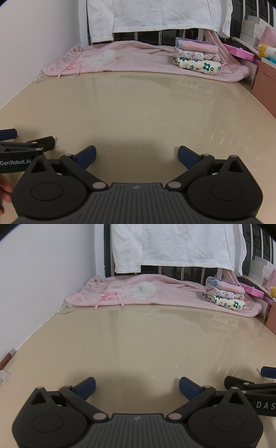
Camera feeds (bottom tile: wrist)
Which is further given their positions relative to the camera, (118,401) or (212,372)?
(212,372)

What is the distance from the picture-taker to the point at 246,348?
209 mm

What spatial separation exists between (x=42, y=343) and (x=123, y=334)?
0.192 metres

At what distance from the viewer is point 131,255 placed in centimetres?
50.8

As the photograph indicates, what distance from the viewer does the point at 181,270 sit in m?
0.604

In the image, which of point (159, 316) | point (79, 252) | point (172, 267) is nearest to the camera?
point (159, 316)

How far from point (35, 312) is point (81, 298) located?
196 mm

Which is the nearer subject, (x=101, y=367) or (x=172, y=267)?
(x=101, y=367)

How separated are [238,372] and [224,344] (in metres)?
0.081

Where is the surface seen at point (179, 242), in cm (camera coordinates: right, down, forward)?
(21.5, -53.5, 46.0)

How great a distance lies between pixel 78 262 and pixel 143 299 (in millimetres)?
391

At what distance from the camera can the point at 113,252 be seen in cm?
50.8

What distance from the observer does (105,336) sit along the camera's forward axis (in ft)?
0.820

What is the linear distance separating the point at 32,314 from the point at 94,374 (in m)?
0.299

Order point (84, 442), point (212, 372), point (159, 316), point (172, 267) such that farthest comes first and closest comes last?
point (172, 267), point (159, 316), point (212, 372), point (84, 442)

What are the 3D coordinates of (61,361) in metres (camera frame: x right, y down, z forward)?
(-0.134, 0.023, 0.196)

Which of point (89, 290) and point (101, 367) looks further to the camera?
point (89, 290)

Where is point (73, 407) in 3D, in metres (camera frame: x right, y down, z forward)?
(-0.041, 0.037, 0.067)

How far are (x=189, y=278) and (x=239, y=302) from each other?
14.37 inches

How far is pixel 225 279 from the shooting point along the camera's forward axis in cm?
50.6

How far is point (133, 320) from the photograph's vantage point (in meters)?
0.309

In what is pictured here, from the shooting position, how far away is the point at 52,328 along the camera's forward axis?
0.949 feet

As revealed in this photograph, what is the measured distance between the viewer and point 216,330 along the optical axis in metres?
0.268
